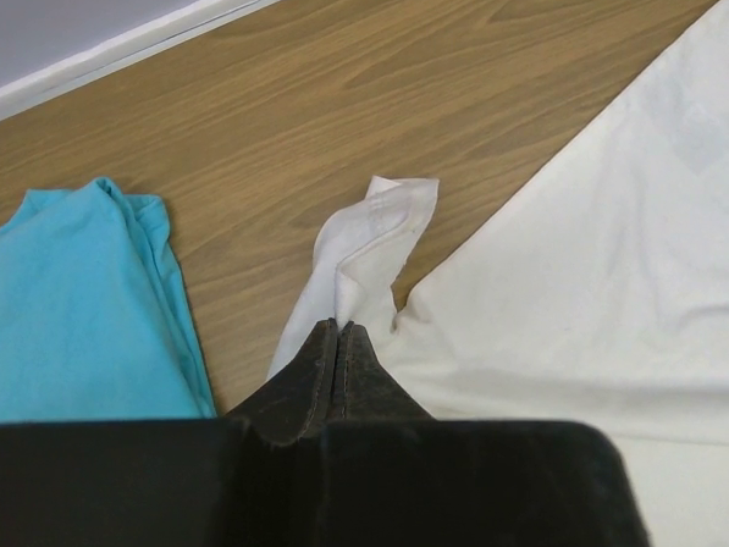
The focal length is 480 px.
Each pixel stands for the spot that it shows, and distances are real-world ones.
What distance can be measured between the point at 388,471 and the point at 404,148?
0.911ft

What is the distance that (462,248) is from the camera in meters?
0.29

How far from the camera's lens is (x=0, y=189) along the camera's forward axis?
1.021 feet

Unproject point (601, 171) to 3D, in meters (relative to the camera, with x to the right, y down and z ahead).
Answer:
(0.139, -0.060, 0.281)

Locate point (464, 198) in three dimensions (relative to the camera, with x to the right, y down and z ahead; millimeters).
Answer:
(60, -45, 289)

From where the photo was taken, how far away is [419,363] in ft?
0.91

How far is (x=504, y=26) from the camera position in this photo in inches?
11.58

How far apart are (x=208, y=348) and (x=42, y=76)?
21.7 cm

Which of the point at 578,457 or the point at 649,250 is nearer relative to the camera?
the point at 578,457

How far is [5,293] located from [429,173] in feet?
0.89

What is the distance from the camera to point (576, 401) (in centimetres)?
27.3

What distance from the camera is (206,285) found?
297 mm

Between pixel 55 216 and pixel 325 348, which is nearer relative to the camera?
pixel 325 348

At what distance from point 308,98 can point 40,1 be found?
159 millimetres

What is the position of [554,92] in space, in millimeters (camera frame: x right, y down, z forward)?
(115, -109, 289)

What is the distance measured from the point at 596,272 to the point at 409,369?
122 millimetres

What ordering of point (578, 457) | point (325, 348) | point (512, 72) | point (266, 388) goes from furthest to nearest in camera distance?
point (512, 72) → point (325, 348) → point (266, 388) → point (578, 457)

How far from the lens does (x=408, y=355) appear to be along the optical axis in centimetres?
27.6

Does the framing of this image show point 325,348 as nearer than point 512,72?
Yes

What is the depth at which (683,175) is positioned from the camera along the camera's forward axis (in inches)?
10.87

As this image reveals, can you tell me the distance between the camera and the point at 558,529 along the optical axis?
2.9cm

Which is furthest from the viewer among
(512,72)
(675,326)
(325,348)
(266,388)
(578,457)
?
(512,72)

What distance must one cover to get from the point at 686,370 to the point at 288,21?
12.53 inches
